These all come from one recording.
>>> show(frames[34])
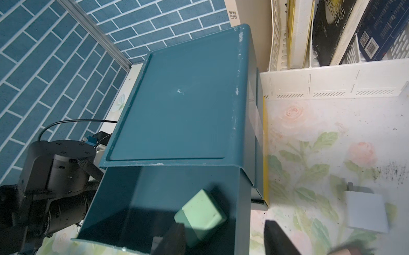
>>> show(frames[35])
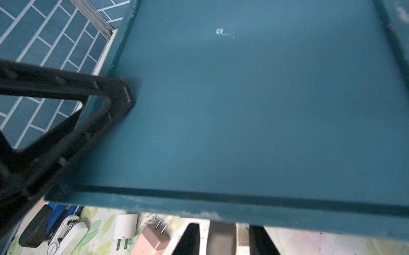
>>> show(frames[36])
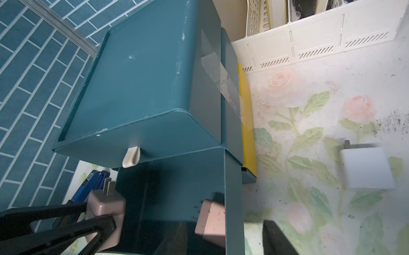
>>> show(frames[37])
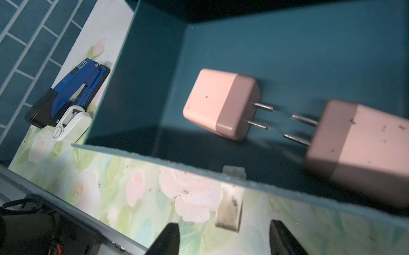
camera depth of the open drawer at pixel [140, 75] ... 0.143m.
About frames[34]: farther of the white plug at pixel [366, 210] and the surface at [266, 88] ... The surface at [266, 88].
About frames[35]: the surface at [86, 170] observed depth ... 0.102m.
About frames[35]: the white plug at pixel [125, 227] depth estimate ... 0.301m.
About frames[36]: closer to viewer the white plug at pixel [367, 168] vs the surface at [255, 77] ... The white plug at pixel [367, 168].
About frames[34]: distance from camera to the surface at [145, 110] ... 0.254m.
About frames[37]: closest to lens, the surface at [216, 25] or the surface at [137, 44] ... The surface at [137, 44].
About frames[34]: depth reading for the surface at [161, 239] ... 0.189m.
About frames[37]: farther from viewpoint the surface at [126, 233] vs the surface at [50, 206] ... The surface at [50, 206].
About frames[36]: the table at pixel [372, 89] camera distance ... 0.269m.
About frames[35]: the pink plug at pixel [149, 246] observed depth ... 0.274m.
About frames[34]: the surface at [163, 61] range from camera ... 0.296m.
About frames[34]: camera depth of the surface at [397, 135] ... 0.293m.
